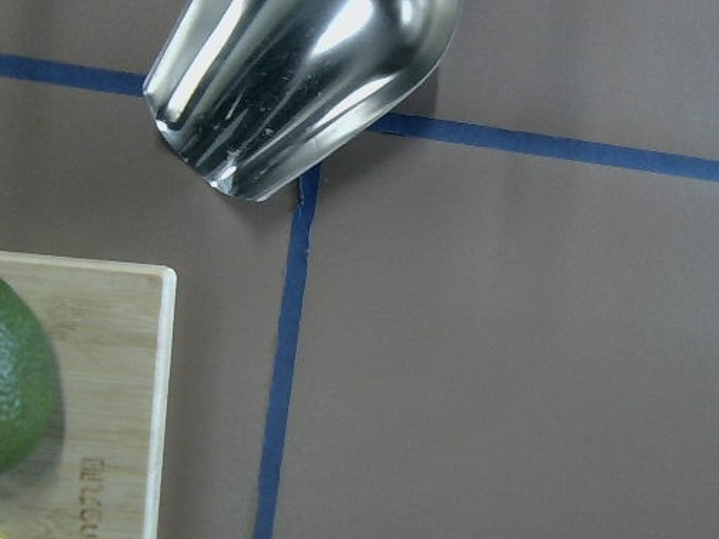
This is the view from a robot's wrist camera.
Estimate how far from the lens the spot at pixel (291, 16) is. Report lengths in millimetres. Its depth is about 278 millimetres.
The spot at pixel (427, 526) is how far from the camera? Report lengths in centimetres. It's roughly 32.6 centimetres from the lens.
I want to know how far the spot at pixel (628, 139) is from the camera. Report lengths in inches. Maybe 12.3 inches.
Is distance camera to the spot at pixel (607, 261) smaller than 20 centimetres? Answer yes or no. no
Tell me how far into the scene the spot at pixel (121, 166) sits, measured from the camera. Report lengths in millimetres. That's 301 millimetres.
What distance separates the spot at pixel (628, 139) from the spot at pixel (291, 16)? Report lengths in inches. Approximately 6.6 inches.
